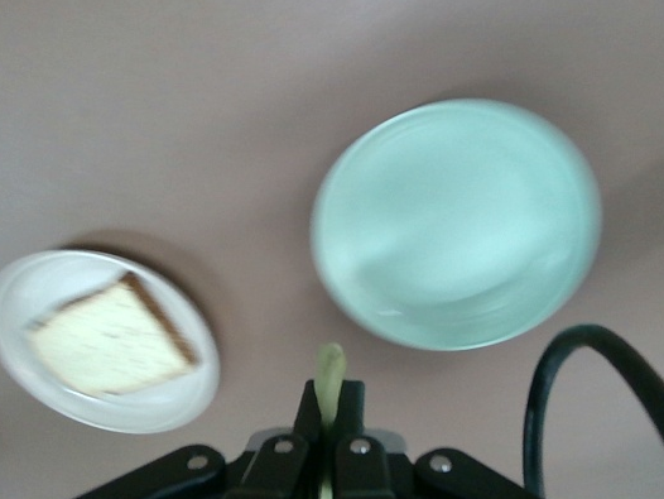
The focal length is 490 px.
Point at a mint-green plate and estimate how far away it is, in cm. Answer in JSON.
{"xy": [457, 217], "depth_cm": 37.0}
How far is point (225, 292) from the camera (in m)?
0.42
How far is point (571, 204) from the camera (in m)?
0.35
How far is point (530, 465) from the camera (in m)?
0.48
